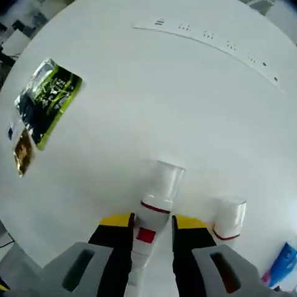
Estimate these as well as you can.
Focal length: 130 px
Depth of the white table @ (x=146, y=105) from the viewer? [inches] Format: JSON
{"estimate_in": 5.4}

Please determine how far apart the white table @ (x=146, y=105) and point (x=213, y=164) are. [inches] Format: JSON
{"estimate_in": 3.8}

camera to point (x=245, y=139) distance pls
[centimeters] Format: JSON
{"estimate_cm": 12.9}

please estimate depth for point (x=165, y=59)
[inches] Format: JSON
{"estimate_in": 5.5}

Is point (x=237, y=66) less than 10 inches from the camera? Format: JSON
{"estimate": true}

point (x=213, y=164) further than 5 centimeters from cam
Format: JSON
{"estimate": true}

